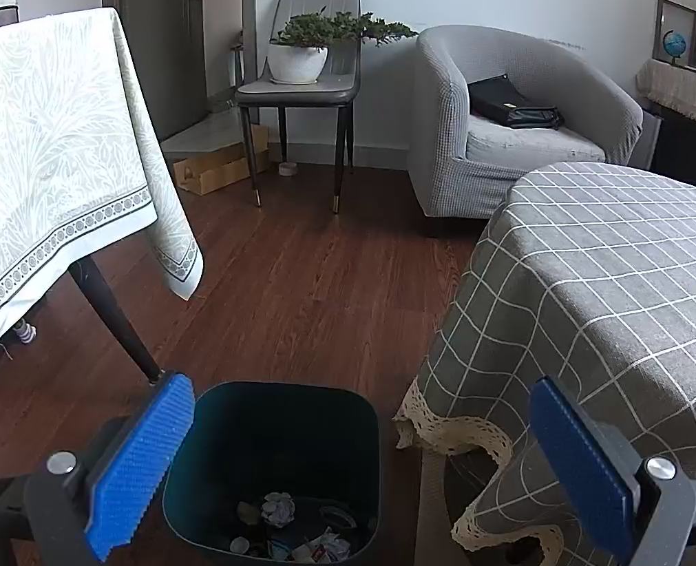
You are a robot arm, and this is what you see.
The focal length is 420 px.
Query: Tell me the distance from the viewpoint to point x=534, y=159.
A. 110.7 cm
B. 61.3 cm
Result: A
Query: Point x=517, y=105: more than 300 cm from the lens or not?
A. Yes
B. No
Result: B
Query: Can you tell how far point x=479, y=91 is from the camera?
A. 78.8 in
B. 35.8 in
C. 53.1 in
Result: C
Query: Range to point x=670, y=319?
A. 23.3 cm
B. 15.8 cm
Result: A
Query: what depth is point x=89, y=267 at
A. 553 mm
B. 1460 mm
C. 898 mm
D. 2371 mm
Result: A
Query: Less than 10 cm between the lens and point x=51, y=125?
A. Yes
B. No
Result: B
